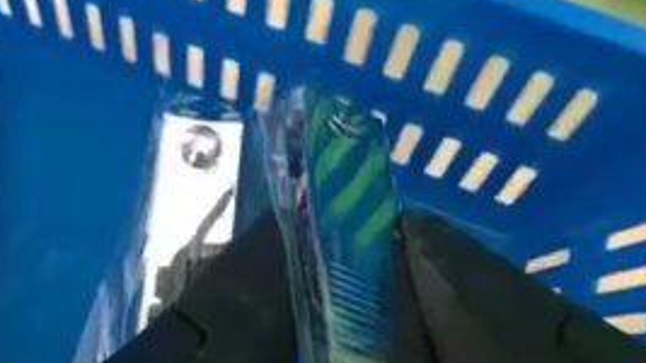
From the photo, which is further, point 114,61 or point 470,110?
point 114,61

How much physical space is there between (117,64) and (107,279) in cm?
4.2

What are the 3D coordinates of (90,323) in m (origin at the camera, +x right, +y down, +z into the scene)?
(-0.041, 0.025, 0.139)

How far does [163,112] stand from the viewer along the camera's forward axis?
0.473 ft

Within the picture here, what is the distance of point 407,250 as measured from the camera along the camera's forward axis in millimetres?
97

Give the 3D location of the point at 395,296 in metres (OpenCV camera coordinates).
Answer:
(0.009, 0.015, 0.104)

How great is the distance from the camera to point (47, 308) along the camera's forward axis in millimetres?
140

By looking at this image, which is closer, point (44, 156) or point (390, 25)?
point (390, 25)

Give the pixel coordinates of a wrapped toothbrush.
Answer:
[344,243]

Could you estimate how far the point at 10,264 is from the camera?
0.141 m

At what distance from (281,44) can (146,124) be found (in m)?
0.040

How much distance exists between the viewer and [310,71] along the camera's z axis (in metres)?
0.129

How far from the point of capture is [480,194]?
5.63 inches

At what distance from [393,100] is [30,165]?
71 mm

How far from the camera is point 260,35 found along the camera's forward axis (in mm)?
126

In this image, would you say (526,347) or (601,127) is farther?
(601,127)

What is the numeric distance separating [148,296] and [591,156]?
2.91 inches

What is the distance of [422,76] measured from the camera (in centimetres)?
12.1
